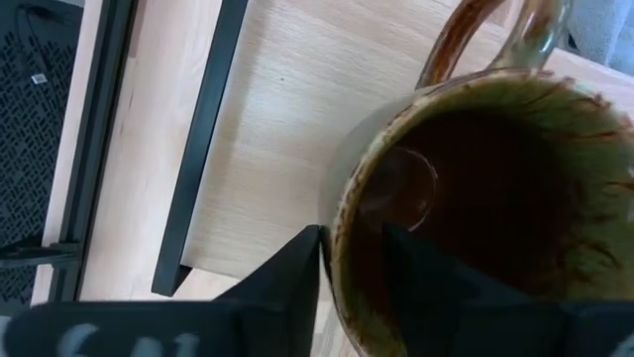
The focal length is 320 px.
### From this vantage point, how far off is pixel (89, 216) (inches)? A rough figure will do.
13 inches

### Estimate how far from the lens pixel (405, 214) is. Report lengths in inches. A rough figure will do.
6 inches

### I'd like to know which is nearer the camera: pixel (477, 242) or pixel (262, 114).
Pixel (477, 242)

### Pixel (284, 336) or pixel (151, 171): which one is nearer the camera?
Pixel (284, 336)

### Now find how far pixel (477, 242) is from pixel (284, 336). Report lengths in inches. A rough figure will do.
4 inches

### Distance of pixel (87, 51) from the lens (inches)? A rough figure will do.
13 inches

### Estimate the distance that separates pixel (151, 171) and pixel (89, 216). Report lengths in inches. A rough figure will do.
3 inches

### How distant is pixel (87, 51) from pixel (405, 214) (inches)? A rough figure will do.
14 inches

